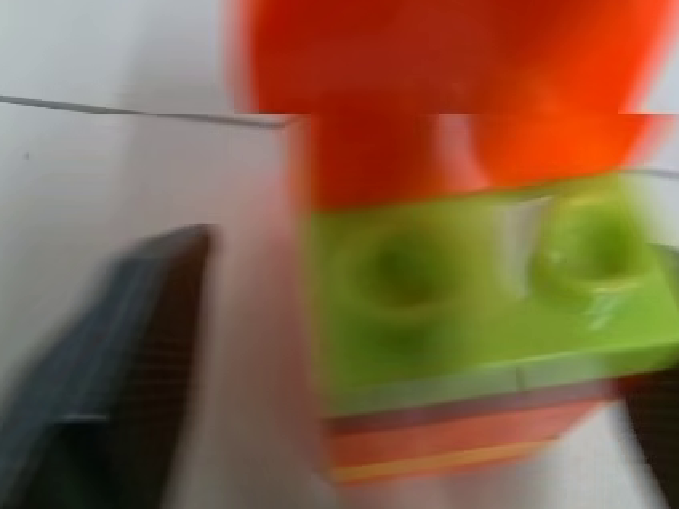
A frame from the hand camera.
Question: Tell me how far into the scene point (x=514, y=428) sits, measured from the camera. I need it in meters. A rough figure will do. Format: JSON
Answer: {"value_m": 0.09}

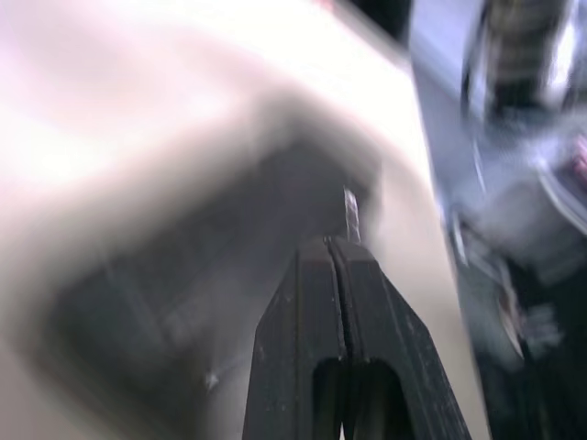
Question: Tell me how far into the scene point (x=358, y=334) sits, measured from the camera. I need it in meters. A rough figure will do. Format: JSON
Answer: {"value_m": 0.06}

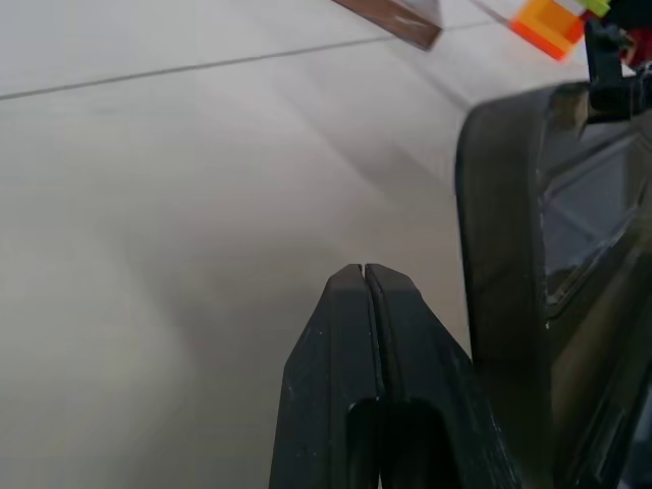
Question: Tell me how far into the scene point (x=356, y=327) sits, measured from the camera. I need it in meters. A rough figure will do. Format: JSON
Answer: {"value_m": 0.07}

